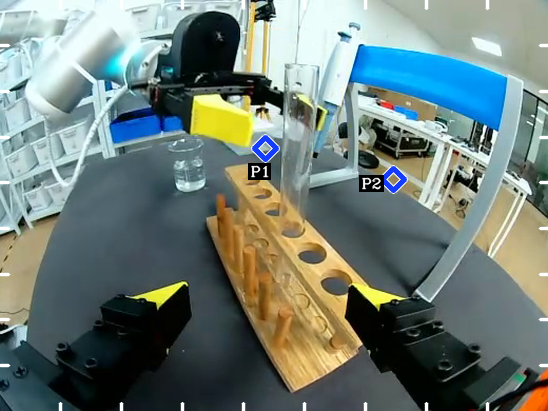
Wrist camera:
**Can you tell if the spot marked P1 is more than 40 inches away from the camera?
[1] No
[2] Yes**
1

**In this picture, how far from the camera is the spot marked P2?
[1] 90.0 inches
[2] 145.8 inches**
1

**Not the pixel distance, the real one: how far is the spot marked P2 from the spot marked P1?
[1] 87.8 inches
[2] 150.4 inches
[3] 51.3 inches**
1

